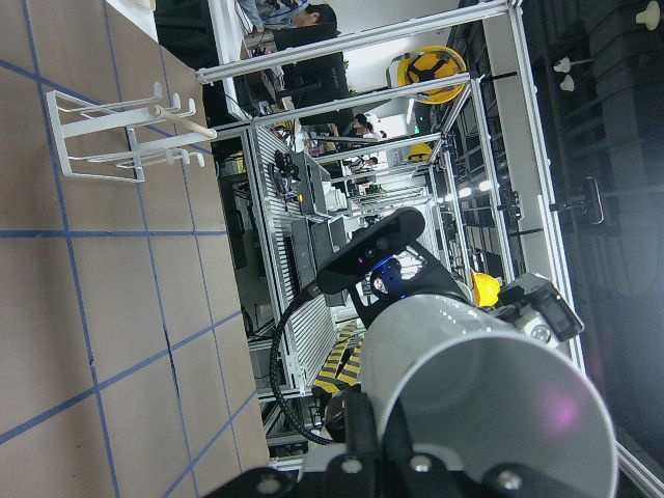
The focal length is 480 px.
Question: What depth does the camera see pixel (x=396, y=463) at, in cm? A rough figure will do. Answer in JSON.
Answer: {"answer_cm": 12}

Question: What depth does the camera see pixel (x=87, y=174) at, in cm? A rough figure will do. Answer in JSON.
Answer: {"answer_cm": 80}

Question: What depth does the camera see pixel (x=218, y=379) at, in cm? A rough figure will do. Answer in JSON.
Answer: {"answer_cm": 119}

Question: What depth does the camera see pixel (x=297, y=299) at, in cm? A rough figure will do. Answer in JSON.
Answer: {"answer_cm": 39}

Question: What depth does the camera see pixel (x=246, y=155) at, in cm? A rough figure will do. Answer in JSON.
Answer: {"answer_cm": 202}

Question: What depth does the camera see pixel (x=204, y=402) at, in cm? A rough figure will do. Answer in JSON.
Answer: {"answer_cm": 110}

